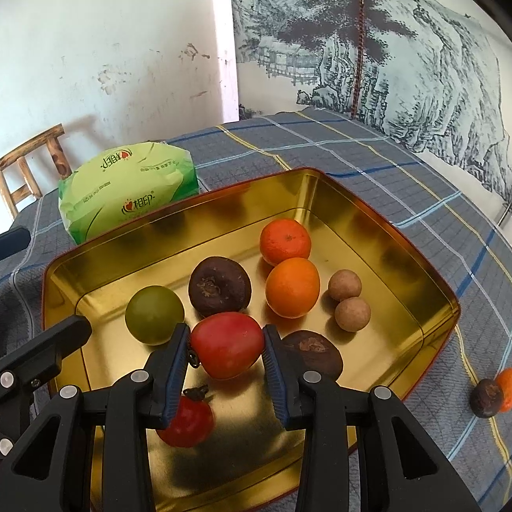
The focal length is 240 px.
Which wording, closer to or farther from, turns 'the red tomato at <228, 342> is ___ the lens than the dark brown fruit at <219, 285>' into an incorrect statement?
farther from
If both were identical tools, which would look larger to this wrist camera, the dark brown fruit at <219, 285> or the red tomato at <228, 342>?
the red tomato
